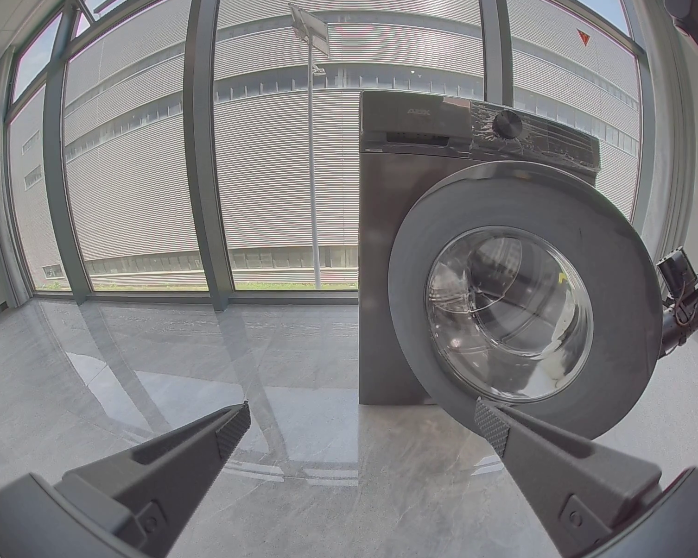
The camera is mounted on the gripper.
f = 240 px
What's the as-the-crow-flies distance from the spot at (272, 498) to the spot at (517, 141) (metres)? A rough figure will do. 0.97
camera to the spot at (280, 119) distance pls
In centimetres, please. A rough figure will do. 104
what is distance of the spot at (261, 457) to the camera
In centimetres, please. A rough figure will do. 55
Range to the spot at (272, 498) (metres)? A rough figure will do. 0.44
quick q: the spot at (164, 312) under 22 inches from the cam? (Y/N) N.
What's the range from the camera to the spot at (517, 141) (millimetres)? 382
